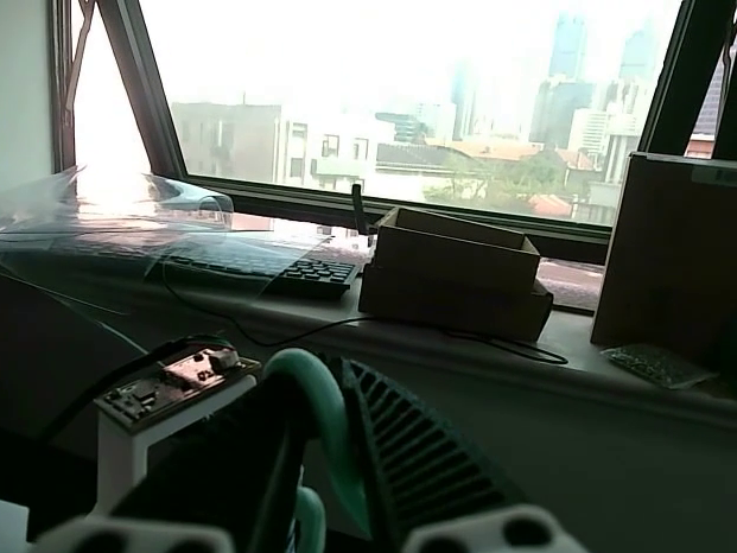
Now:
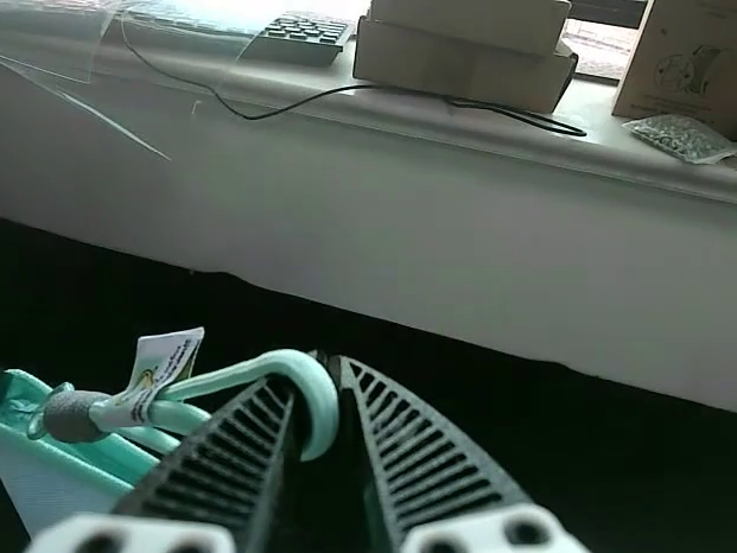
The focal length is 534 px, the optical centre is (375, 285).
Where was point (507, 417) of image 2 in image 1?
out of view
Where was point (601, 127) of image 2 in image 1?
[581, 354]
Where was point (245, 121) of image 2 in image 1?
[260, 348]
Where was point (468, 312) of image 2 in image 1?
hidden
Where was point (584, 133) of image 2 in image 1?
[566, 360]
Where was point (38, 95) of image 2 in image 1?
[77, 323]
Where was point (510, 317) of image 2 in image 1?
hidden
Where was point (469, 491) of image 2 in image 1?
on the gripper
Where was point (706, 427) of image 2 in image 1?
out of view
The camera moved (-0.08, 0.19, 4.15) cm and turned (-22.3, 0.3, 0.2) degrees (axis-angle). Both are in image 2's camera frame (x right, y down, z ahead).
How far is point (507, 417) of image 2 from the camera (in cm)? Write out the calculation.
Match in image 1: out of view, so can't triangulate
Depth ≈ 58.1 cm
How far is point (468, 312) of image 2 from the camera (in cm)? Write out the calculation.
Match in image 1: hidden, so can't triangulate
Depth ≈ 64.6 cm
